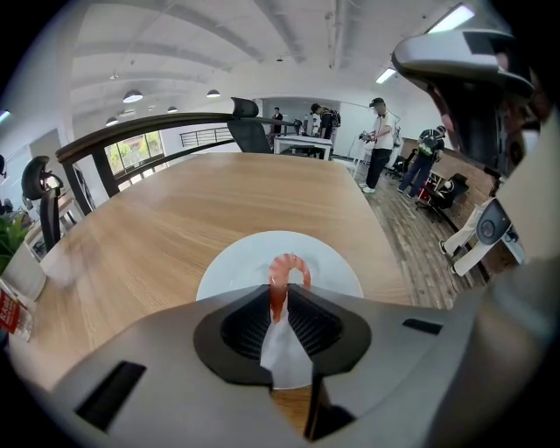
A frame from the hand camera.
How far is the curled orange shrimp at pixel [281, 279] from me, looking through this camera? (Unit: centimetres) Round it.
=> 10 cm
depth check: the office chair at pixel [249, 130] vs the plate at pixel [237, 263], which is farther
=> the office chair
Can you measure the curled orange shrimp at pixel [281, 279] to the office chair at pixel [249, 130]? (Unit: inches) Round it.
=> 49 in
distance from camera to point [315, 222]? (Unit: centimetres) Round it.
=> 21 cm
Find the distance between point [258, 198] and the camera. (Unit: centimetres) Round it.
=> 26 cm
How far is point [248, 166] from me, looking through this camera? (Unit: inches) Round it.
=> 18 in
